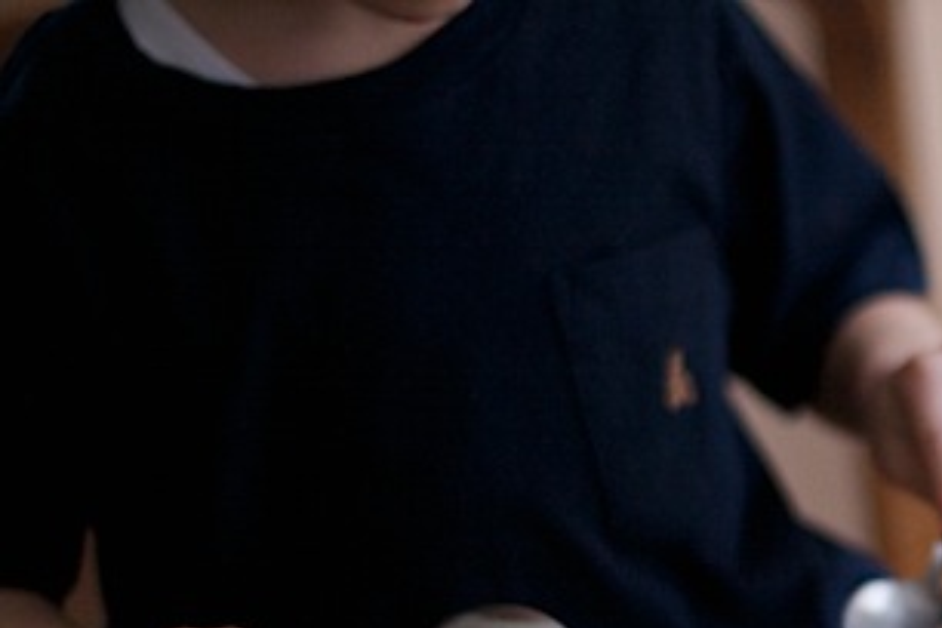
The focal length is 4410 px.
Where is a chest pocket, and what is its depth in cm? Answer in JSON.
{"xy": [654, 386], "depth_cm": 141.2}
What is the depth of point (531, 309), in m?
1.38
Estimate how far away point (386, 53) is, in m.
1.34
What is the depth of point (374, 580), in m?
1.38
